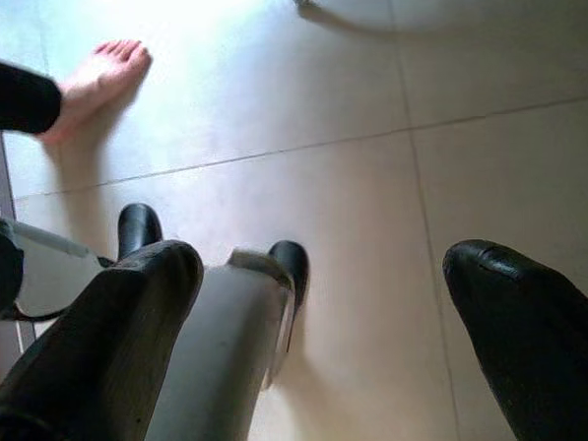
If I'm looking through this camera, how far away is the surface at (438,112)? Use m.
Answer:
around 0.585 m
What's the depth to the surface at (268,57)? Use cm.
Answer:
around 60.3 cm
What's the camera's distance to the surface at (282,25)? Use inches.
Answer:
around 23.6 in
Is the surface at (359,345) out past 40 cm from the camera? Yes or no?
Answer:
yes
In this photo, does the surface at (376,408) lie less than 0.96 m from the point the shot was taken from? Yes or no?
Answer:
yes
